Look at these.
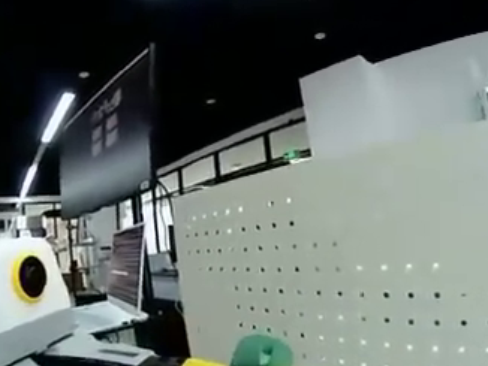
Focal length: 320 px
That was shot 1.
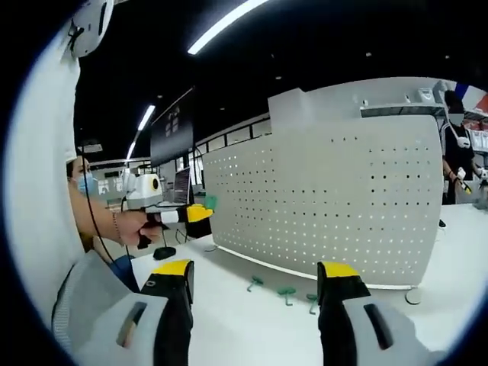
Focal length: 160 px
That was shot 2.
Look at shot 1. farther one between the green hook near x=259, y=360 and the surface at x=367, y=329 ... The surface at x=367, y=329
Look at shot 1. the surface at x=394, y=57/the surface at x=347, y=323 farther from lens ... The surface at x=394, y=57
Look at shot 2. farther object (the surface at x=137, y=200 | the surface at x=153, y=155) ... The surface at x=153, y=155
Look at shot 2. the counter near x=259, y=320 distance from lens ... 236 mm
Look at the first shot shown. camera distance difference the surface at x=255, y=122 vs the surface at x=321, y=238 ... 4008 mm
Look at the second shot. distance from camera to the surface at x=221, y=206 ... 556 mm
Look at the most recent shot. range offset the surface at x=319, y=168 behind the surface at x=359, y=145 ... 63 mm
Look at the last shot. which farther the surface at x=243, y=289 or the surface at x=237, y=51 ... The surface at x=237, y=51
